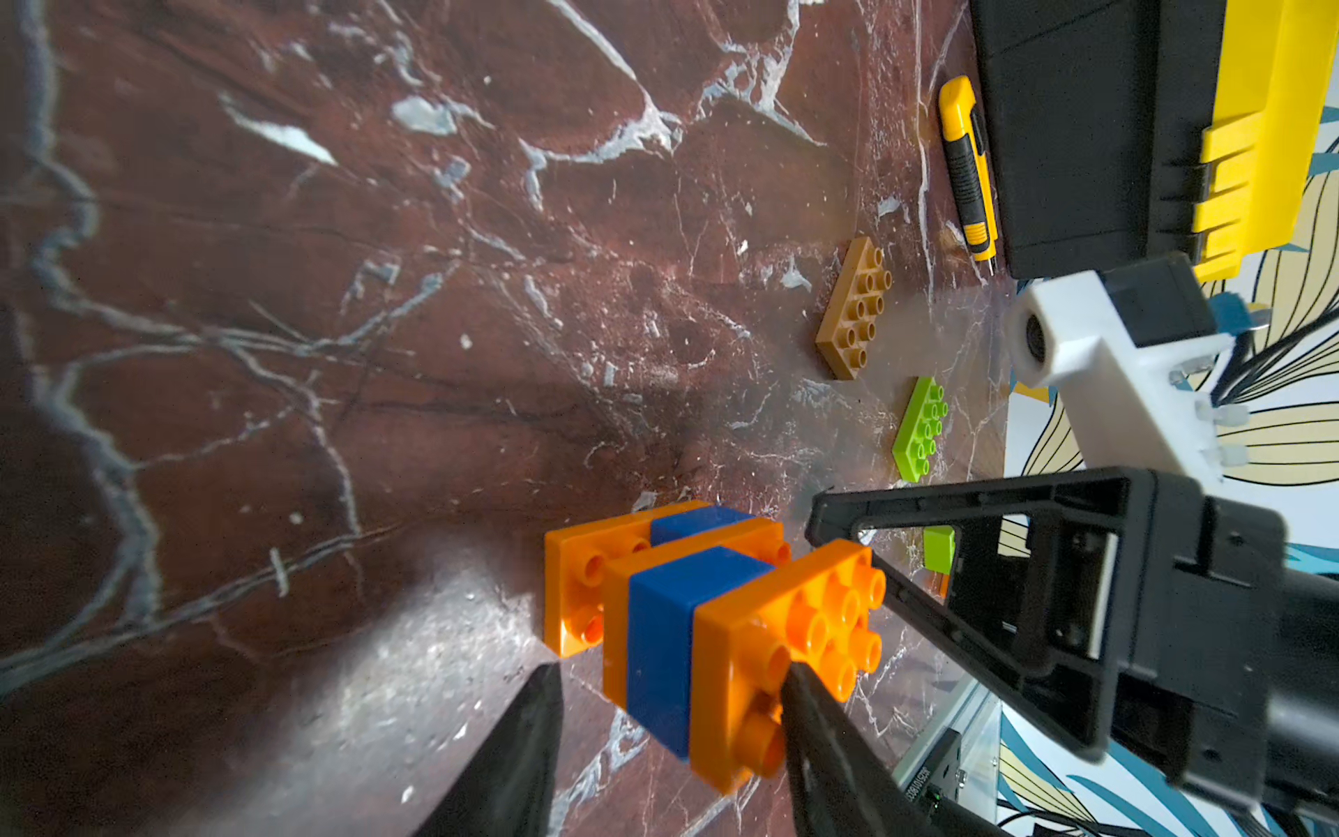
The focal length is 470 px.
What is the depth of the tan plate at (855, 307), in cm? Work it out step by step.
True size ≈ 6.7 cm
Opposite edges: (833, 376), (874, 244)
Size in pixels = sqrt((874 - 833)^2 + (376 - 244)^2) = 138 px
Depth = focal length * true size / size in pixels = 470 * 6.7 / 138 = 22.8 cm
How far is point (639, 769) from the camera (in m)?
0.165
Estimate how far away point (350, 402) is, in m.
0.100
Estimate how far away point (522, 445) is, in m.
0.128
